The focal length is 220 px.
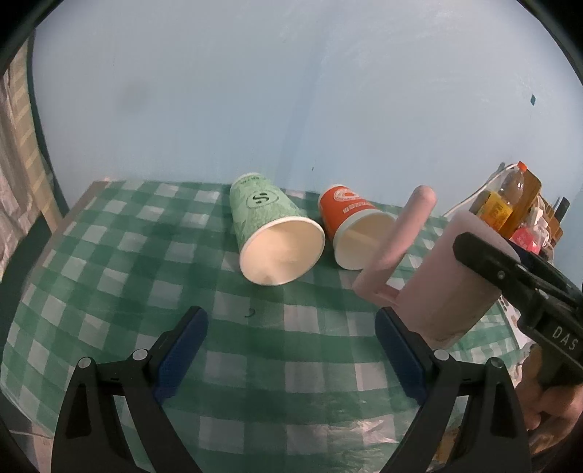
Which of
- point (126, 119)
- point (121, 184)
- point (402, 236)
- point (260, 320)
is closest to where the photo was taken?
point (402, 236)

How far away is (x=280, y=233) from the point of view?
258 millimetres

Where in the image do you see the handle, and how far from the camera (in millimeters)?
(397, 240), 140 millimeters

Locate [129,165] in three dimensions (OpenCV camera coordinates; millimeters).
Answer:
(-279, -139, 301)

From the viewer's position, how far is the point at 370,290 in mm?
165

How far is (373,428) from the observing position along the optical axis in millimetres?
146

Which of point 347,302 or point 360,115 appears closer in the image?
point 347,302

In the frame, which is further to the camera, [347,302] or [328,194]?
[328,194]

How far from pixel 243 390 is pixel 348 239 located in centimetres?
19.5

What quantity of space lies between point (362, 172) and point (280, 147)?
15.8 centimetres

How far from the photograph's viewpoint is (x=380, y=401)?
16.8 cm

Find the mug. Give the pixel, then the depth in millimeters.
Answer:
(452, 276), 119 millimeters

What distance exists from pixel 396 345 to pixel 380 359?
0.152 meters

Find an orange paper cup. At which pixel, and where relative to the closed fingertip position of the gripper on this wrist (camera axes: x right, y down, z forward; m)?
(353, 225), offset (0.073, -0.056, 0.116)

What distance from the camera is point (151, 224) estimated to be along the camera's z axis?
0.260 m

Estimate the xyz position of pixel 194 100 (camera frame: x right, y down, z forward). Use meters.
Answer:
(-0.139, -0.209, 0.255)

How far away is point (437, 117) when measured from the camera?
30.0 centimetres

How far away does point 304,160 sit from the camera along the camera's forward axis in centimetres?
35.6

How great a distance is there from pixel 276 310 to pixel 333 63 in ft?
1.105

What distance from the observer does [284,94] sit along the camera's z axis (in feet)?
0.889

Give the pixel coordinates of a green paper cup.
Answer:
(270, 233)
